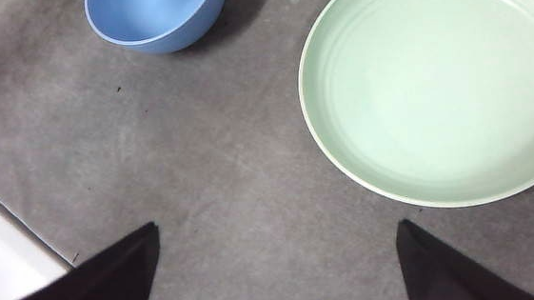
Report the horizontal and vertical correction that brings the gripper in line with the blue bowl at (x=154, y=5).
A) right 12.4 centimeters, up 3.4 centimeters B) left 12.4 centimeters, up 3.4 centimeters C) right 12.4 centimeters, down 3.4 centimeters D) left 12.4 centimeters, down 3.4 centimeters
B
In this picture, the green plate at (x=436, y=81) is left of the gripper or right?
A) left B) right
B
